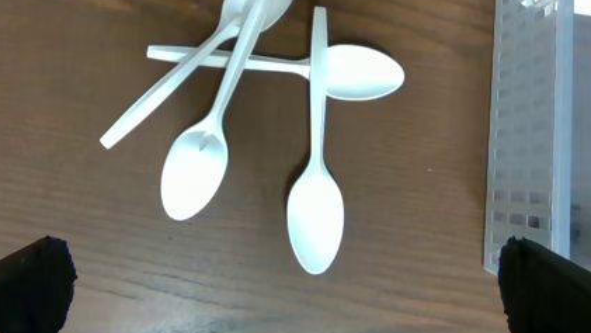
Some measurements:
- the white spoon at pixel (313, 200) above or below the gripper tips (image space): above
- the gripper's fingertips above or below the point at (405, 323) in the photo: above
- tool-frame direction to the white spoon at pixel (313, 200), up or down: down
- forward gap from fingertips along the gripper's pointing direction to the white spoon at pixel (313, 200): 15.8 cm
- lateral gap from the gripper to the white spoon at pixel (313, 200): right by 2.1 cm
